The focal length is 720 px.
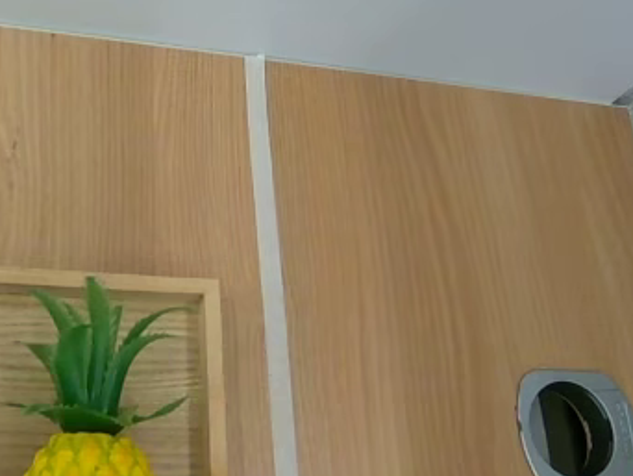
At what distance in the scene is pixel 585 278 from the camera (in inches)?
18.26

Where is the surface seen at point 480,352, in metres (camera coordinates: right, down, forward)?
(0.092, 0.066, 0.413)

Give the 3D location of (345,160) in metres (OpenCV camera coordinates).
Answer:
(0.016, -0.045, 0.436)

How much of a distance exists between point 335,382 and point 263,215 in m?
0.10

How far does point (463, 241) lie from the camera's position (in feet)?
1.45

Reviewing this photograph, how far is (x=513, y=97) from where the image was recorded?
507 millimetres

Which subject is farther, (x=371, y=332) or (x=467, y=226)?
(x=467, y=226)

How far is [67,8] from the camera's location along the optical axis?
0.39 m

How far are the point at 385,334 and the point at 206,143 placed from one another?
0.15m

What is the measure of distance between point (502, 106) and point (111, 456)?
1.158 ft

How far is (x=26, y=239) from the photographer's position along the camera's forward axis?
1.138 feet

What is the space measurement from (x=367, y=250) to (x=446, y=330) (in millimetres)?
63

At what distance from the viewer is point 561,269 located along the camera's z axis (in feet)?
1.51

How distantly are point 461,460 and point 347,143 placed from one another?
194 mm

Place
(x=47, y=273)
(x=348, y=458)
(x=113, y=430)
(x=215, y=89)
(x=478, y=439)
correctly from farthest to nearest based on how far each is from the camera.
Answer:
(x=215, y=89)
(x=478, y=439)
(x=348, y=458)
(x=47, y=273)
(x=113, y=430)

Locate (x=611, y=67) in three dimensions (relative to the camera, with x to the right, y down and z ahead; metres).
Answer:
(0.188, -0.108, 0.501)

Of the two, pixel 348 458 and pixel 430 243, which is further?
pixel 430 243

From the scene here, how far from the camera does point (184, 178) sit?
0.39 m

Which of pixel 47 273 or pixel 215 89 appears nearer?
pixel 47 273

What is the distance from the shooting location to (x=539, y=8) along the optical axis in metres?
0.44

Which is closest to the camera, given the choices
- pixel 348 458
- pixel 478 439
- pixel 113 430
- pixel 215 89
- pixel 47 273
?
pixel 113 430

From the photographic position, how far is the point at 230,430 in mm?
343
